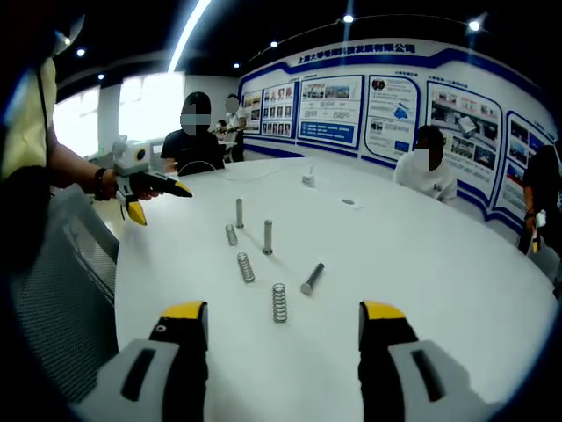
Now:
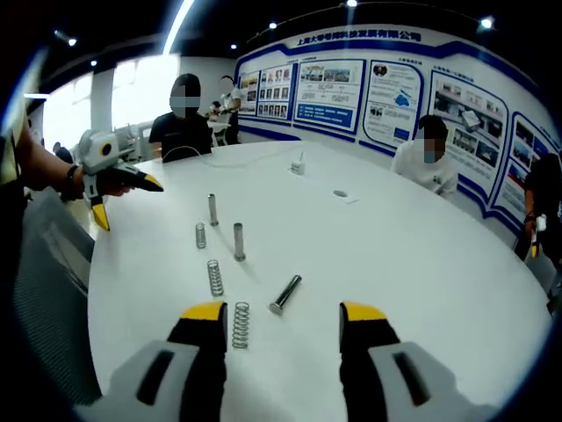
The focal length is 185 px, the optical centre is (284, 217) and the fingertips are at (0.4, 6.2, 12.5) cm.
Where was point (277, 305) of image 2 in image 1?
[307, 285]
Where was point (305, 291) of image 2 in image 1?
[327, 277]
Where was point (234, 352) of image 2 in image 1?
[272, 327]
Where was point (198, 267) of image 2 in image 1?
[230, 261]
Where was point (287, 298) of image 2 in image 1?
[314, 281]
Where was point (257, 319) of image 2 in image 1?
[290, 298]
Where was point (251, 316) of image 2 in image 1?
[286, 295]
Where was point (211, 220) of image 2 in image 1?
[237, 223]
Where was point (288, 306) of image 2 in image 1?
[315, 287]
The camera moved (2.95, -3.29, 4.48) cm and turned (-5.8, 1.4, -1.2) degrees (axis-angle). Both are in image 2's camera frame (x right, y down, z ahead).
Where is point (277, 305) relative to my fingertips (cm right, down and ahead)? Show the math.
Same point in image 1: (307, 285)
Lens distortion: too large to triangulate
Depth by eye ≈ 18.7 cm
Right of the camera ≈ -0.8 cm
Down from the camera ≈ 9.7 cm
Offset = (right, down, depth) - fingertips = (-0.8, 9.7, 18.7) - (0.4, 6.2, 12.5) = (-1.2, 3.5, 6.2) cm
Is that point where the fingertips would close? no
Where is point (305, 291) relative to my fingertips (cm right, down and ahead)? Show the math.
Same point in image 1: (327, 277)
Lens distortion: small
With the camera's turn undone = (327, 277) rotated by (5.8, -1.4, 1.2) degrees = (320, 257)
Shift in y = 257 - 291 = -34 px
Pixels from centre = 257 - 217 = 40 px
Depth = (focal length × move down - pixels from centre × move ahead) / shift = (185 × (-3.29) - 40 × 4.48) / (-34) = (-608.65 - 179.2) / (-34) = -787.85 / (-34) = 23.2 cm
Right of the camera ≈ 2.8 cm
Down from the camera ≈ 9.9 cm
Offset = (right, down, depth) - fingertips = (2.8, 9.9, 23.2) - (0.4, 6.2, 12.5) = (2.4, 3.7, 10.7) cm
Is that point where the fingertips would close? no
